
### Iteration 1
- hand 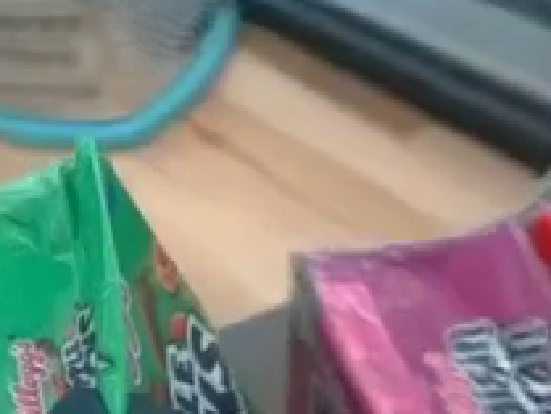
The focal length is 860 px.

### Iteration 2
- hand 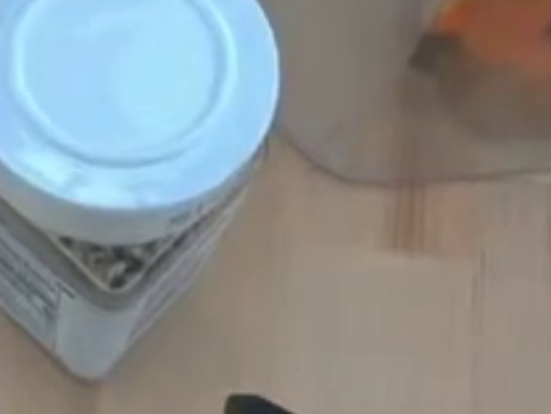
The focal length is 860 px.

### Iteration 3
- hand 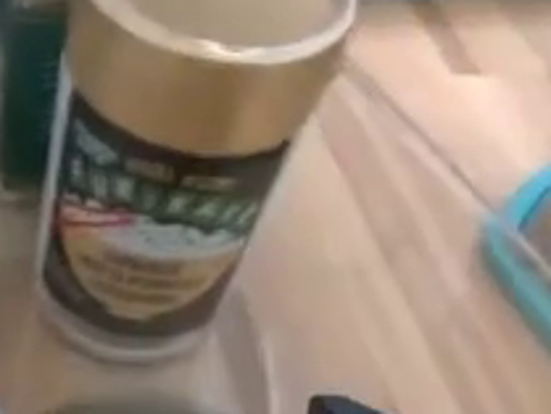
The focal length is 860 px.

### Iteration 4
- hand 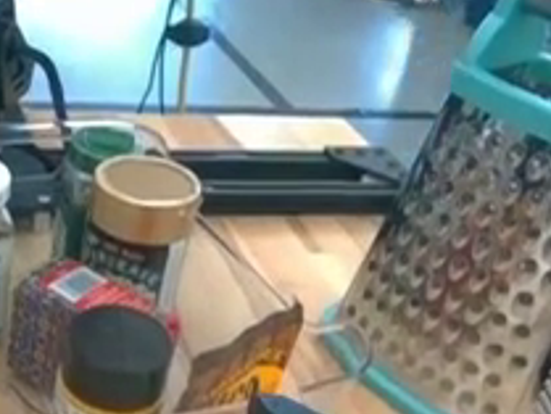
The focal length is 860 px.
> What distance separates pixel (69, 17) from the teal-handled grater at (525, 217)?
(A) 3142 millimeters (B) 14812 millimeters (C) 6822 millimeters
(A)
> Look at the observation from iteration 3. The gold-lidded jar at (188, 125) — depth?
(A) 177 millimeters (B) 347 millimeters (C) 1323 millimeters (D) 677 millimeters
(A)
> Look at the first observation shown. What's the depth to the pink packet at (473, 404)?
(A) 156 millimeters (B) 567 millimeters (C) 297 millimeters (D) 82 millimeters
(A)
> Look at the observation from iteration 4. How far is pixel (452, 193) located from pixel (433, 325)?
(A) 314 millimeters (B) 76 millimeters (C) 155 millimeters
(B)
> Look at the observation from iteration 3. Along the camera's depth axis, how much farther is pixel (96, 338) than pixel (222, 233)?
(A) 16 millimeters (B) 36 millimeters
(B)
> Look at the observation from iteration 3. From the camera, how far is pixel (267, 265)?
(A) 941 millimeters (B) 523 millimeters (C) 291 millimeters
(C)
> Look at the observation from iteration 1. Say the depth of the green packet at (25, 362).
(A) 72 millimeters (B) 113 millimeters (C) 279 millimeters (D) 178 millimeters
(B)
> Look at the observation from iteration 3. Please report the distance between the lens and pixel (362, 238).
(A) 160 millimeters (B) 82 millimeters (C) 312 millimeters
(C)
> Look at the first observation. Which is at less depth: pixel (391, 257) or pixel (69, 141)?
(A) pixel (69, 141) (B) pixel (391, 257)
(B)
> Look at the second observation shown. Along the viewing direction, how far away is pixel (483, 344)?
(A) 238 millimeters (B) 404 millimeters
(A)
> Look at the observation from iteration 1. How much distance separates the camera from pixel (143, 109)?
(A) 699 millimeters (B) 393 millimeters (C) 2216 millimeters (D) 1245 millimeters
(B)
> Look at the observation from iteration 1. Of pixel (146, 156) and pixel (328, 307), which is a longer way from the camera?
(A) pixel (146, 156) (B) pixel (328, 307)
(A)
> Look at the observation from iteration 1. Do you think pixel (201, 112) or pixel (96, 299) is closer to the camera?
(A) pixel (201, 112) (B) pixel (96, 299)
(B)
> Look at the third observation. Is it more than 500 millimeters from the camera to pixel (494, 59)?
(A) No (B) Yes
(A)
